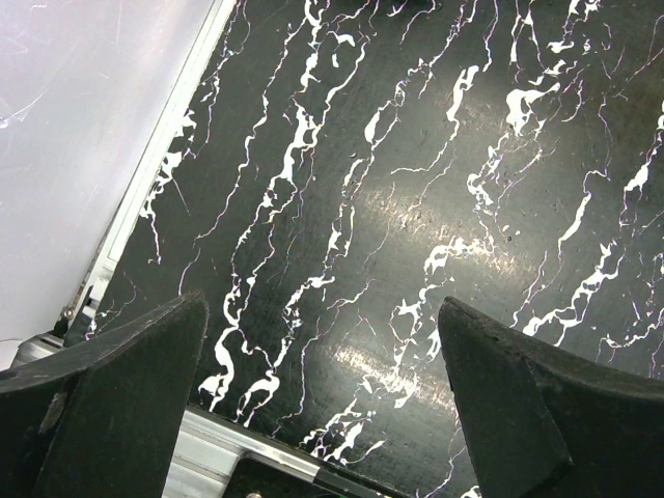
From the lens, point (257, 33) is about 34.0 cm away.
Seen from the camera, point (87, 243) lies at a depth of 35.8 cm.
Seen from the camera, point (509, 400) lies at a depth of 9.1 cm.
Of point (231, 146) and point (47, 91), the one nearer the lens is point (47, 91).
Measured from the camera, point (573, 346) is 36.1 cm away.
